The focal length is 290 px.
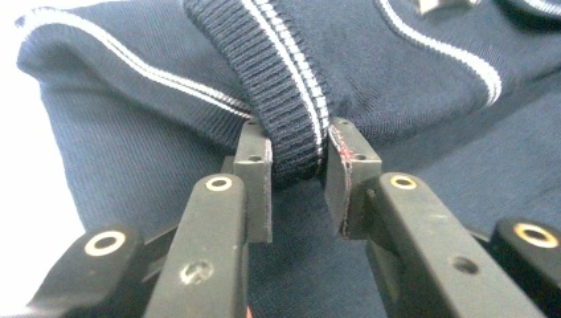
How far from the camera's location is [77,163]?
0.415 feet

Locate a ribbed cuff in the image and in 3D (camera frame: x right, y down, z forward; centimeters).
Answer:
(281, 100), at (0.0, -2.1, 10.0)

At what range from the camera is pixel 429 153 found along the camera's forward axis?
171mm

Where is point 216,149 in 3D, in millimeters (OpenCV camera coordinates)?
(-30, -5, 135)

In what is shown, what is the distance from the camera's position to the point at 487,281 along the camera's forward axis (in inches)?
1.90

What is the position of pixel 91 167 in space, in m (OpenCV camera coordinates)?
(-0.083, 0.004, 0.126)

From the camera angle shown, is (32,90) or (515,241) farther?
(32,90)

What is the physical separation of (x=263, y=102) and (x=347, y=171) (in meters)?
0.038

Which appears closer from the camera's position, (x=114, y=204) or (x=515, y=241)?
(x=515, y=241)

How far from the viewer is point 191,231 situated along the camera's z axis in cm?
6.1

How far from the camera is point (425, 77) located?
5.82 inches

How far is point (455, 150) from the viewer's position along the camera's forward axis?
0.174 meters

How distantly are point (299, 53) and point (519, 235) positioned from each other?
80 mm

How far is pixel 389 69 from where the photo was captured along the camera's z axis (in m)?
0.144

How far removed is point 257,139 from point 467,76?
0.412ft

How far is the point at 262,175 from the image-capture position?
0.084 metres

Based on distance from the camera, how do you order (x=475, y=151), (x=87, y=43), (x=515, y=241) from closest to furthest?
(x=515, y=241) < (x=87, y=43) < (x=475, y=151)

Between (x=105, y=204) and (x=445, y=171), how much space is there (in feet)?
0.585
